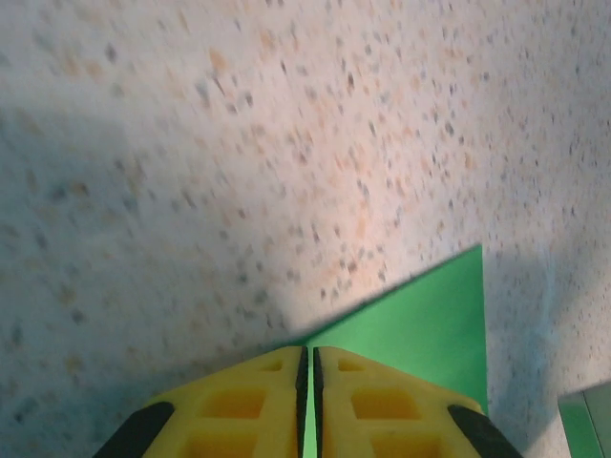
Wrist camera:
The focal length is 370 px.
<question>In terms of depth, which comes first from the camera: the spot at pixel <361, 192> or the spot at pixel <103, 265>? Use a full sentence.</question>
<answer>The nearer to the camera, of the spot at pixel <361, 192> and the spot at pixel <103, 265>, is the spot at pixel <103, 265>.</answer>
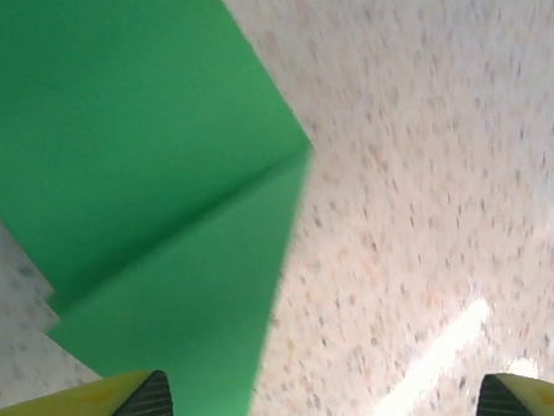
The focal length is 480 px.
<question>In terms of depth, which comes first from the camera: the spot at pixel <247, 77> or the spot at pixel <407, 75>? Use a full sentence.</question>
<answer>The nearer to the camera, of the spot at pixel <247, 77> and the spot at pixel <407, 75>, is the spot at pixel <247, 77>.</answer>
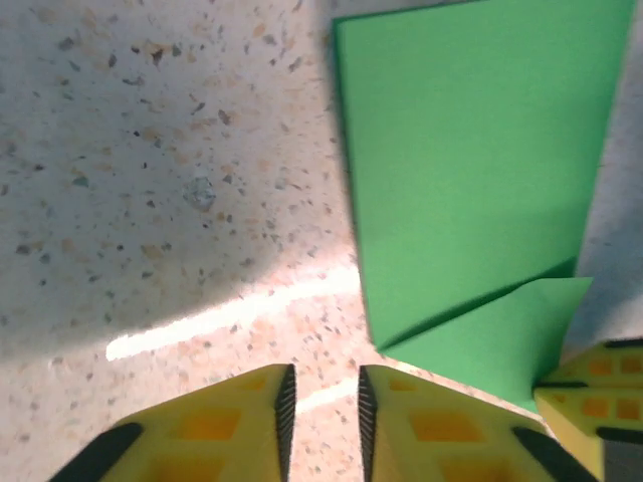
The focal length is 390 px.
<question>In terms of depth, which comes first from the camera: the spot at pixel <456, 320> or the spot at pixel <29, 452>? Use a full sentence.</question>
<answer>The nearer to the camera, of the spot at pixel <456, 320> and the spot at pixel <29, 452>, is the spot at pixel <29, 452>.</answer>
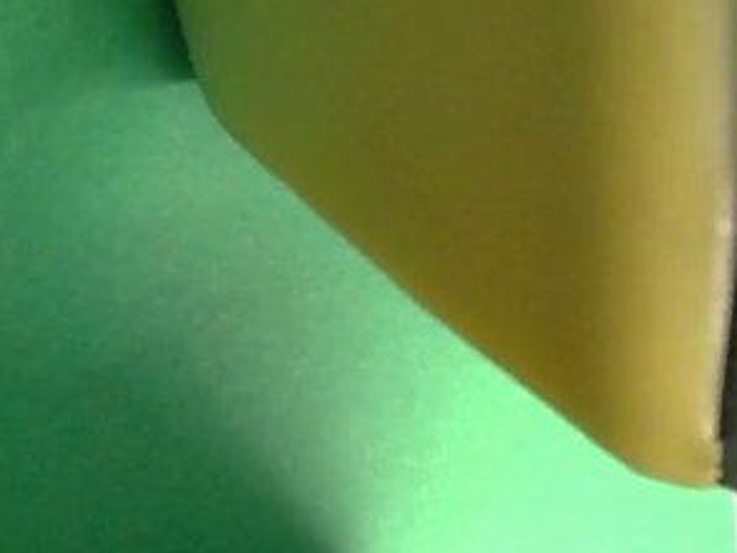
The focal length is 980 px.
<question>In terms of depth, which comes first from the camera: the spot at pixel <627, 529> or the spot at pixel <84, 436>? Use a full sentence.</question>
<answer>The nearer to the camera, of the spot at pixel <627, 529> and the spot at pixel <84, 436>, is the spot at pixel <84, 436>.</answer>
